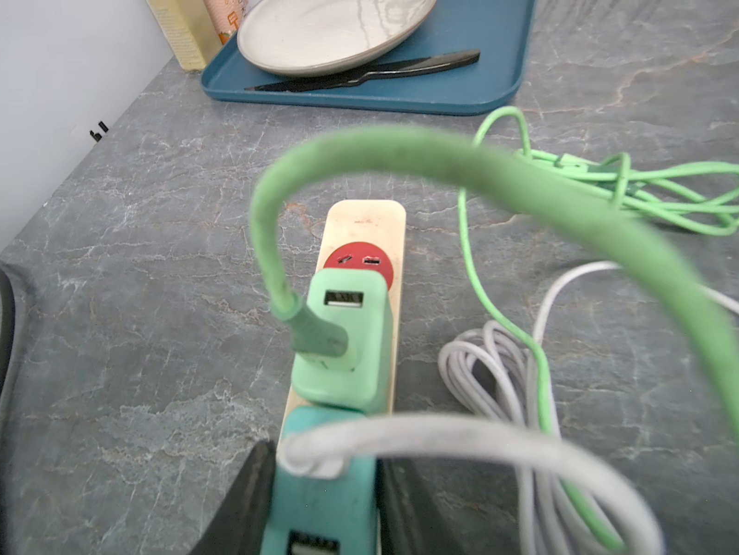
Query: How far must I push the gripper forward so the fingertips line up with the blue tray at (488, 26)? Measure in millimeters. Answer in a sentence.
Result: Depth-wise, along the approach, the blue tray at (488, 26) lies in front of the fingers by 283 mm.
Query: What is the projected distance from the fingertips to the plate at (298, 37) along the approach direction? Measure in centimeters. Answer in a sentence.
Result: Looking down the gripper's axis, the fingertips are behind the plate at (298, 37) by 33.9 cm.
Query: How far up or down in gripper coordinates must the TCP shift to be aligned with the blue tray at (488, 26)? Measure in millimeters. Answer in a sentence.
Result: The gripper's vertical error to the blue tray at (488, 26), expressed in its own frame, is 152 mm up.
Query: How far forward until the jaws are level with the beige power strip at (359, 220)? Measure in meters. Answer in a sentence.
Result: Ignoring sideways offset, the beige power strip at (359, 220) is ahead of the fingertips along the gripper's pointing direction by 0.102 m.
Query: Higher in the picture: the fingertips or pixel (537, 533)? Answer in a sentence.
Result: The fingertips are higher in the picture.
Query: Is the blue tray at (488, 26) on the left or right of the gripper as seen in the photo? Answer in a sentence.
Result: Relative to the gripper, the blue tray at (488, 26) is on the right.
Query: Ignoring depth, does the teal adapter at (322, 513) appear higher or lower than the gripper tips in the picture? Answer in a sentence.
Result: In the picture, the teal adapter at (322, 513) appears lower than the gripper tips.
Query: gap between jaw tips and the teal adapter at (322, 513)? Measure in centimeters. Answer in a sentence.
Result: Measured at the fingertips, my distance to the teal adapter at (322, 513) is 2.1 cm.
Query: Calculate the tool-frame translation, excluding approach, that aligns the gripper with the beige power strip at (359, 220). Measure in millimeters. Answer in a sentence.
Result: To line the gripper up with the beige power strip at (359, 220) in its own frame, it should move 18 mm to the right and 38 mm up.
